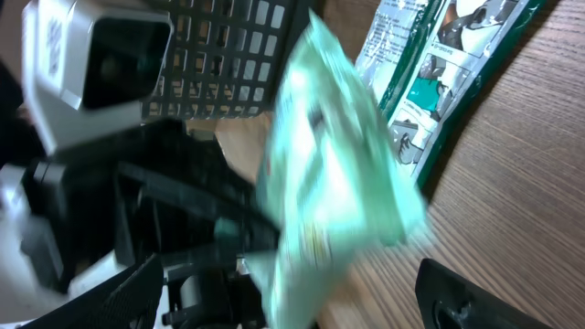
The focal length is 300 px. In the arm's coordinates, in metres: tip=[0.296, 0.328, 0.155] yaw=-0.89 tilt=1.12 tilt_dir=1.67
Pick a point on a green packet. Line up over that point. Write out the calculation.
Green packet: at (440, 44)
Spot straight below the gripper: (530, 234)
Error right in the image ≈ -0.044 m
Error up in the image ≈ 0.136 m
Image right, in the arm's axes = (cos(yaw), sin(yaw)) = (cos(-0.89), sin(-0.89)) = (0.629, -0.777)
Image up, in the arm's axes = (-sin(yaw), cos(yaw)) = (0.777, 0.629)
Move = error right × image right + error up × image up = -0.044 × (0.629, -0.777) + 0.136 × (0.777, 0.629) = (0.078, 0.120) m
Target = tip + move = (0.296, 0.328) + (0.078, 0.120) = (0.374, 0.448) m
Distance to move = √(0.078² + 0.120²) = 0.143 m
Lined up before moving (within 0.02 m)? 0.143 ≥ 0.02, so no
